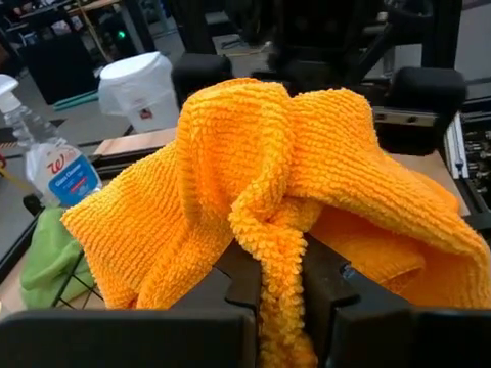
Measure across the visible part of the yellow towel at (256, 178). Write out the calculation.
Real span ~ 6.6 cm
Opposite edges: (224, 83), (302, 314)
Apparent span = sqrt((302 - 224)**2 + (314 - 83)**2) = 244 px
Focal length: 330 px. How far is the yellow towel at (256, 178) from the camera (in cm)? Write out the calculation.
Depth = focal length * real span / apparent span = 330 * 6.6 / 244 = 8.9 cm
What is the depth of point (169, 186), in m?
0.111
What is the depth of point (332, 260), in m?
0.078
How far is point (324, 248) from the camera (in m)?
0.084
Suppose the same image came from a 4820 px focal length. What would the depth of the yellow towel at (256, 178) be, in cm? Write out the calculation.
Depth = focal length * real span / apparent span = 4820 * 6.6 / 244 = 130.4 cm
